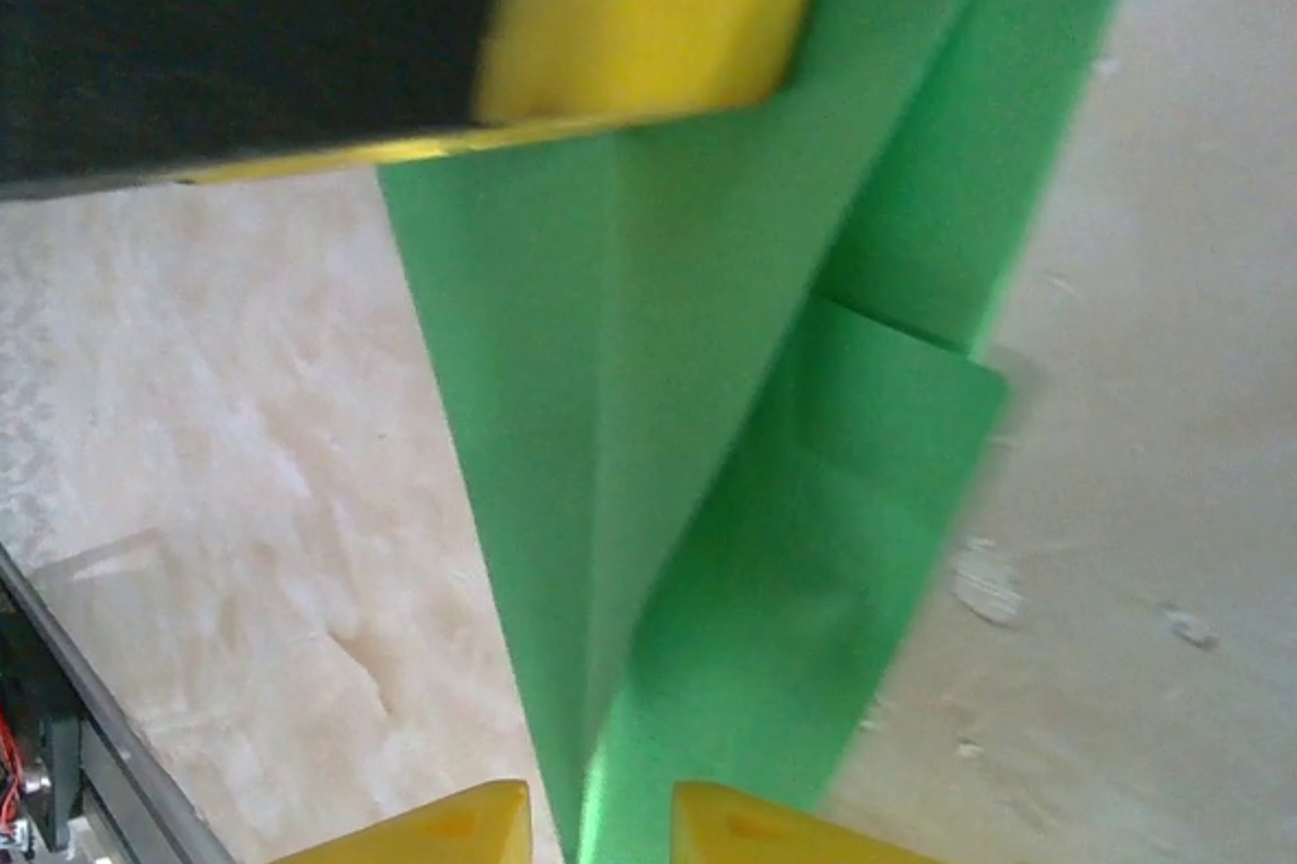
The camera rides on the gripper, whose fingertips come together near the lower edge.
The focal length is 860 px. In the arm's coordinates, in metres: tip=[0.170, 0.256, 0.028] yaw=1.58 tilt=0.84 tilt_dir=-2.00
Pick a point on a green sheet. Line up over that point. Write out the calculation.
Green sheet: pixel (700, 327)
Going straight down, the gripper lands at: (707, 771)
Error right in the picture ≈ -0.001 m
Error up in the picture ≈ 0.054 m
Picture right, in the arm's axes = (cos(yaw), sin(yaw)) = (cos(1.58), sin(1.58)) = (-0.009, 1.000)
Picture up, in the arm's axes = (-sin(yaw), cos(yaw)) = (-1.000, -0.009)
Move = error right × picture right + error up × picture up = -0.001 × (-0.009, 1.000) + 0.054 × (-1.000, -0.009) = (-0.054, -0.001) m
New position = tip + move = (0.170, 0.256) + (-0.054, -0.001) = (0.116, 0.255) m
Length of the move = √((-0.054)² + (-0.001)²) = 0.054 m
Already lined up (within 0.02 m)? 0.054 ≥ 0.02, so no
